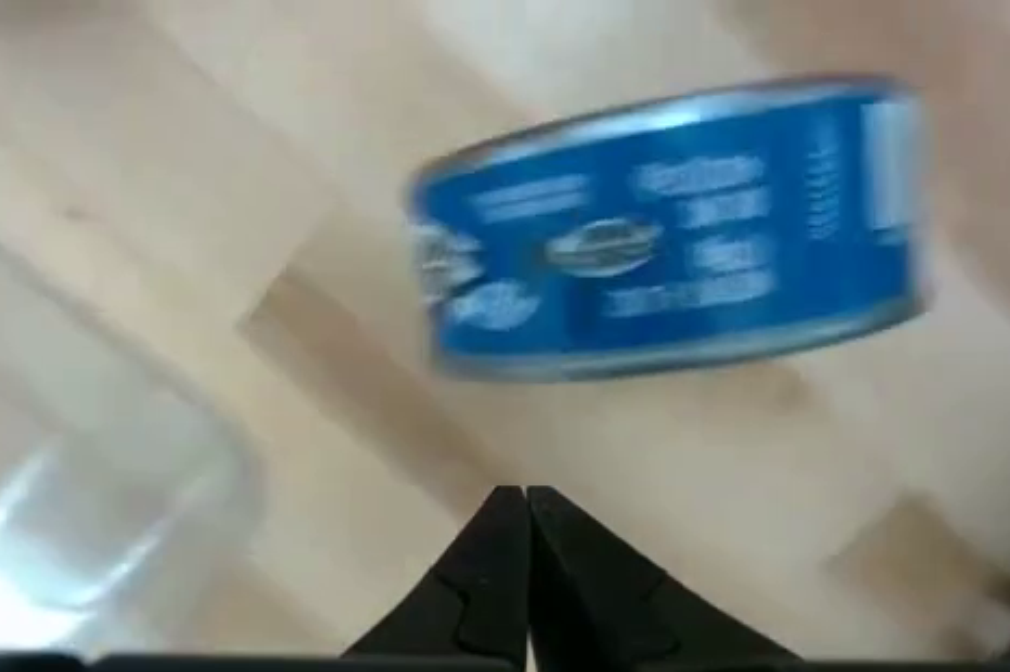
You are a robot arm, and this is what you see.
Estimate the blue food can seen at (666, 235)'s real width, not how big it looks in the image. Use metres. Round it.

It measures about 0.03 metres.

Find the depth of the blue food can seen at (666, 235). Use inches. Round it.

Estimated at 4 inches.

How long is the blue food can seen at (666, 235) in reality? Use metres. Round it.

It comes to about 0.07 metres.

